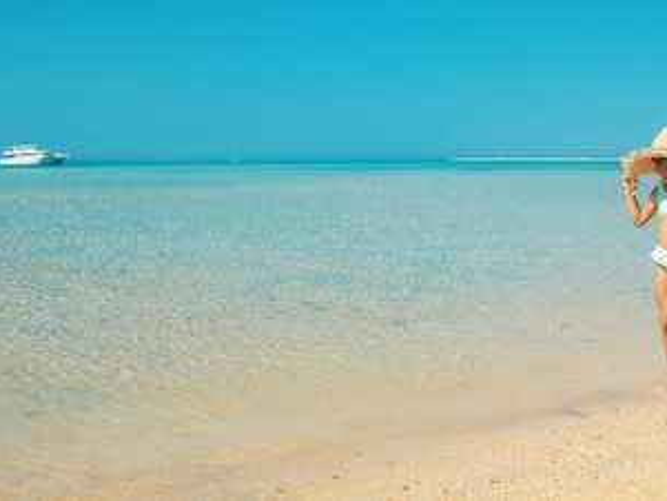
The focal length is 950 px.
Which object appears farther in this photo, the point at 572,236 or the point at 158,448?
the point at 572,236

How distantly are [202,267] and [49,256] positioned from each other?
310 centimetres

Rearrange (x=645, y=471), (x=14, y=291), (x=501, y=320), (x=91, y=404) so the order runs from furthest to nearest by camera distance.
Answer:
1. (x=14, y=291)
2. (x=501, y=320)
3. (x=91, y=404)
4. (x=645, y=471)

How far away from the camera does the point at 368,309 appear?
9861mm

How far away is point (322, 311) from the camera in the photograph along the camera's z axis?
32.2 feet

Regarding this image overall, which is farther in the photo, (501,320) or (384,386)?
(501,320)

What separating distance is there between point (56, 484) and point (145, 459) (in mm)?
490

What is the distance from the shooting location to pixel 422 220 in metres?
22.0

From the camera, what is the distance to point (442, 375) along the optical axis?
23.1ft

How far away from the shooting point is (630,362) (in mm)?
7200

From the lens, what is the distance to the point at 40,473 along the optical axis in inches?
207

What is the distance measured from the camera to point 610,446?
194 inches

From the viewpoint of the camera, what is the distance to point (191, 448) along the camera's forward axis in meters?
5.54

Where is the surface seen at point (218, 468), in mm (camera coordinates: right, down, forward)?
(-600, 1160, 5173)

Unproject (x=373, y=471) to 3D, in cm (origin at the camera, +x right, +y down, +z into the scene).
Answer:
(21, 115, 497)

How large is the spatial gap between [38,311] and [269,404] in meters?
4.57

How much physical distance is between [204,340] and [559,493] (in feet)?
15.9

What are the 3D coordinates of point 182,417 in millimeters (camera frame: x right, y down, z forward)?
(-937, 1060, 6200)

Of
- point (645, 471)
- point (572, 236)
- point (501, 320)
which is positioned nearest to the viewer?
point (645, 471)

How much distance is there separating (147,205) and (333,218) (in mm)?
9320

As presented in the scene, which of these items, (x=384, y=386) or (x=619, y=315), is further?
(x=619, y=315)

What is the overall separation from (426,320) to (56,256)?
8.21m

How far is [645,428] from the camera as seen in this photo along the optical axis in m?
5.23
